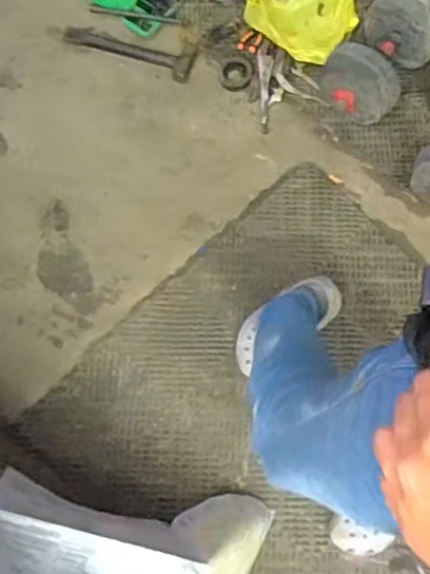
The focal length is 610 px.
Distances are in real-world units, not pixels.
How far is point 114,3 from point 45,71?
0.24 m

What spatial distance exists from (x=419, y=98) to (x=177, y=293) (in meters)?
0.76

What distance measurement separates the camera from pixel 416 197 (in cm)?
139.2

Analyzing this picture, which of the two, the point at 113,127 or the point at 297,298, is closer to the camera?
the point at 297,298

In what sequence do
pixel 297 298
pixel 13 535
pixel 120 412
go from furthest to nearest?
pixel 120 412
pixel 297 298
pixel 13 535

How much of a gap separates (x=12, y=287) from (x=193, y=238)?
41.3 cm

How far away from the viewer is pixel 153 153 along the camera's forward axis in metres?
1.45

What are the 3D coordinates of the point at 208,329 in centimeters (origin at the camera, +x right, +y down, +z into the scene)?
(-1.3, 8.9, 132.2)

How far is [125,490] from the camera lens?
124.5 centimetres

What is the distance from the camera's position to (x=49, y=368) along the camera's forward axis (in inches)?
52.07

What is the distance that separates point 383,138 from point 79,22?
81.0 cm

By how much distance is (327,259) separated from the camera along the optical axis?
4.449 ft

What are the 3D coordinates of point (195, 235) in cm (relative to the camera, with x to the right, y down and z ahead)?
(-4.3, -11.9, 139.5)

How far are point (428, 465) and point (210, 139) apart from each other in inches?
48.14

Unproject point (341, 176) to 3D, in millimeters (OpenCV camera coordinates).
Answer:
(302, -262, 1409)

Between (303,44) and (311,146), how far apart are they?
0.895 feet

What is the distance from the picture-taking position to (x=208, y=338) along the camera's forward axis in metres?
1.32

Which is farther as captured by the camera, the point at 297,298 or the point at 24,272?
the point at 24,272

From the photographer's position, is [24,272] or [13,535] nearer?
[13,535]

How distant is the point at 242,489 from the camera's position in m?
1.25

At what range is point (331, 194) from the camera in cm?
139.4

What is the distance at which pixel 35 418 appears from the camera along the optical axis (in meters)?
1.29

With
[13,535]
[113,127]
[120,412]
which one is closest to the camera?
[13,535]
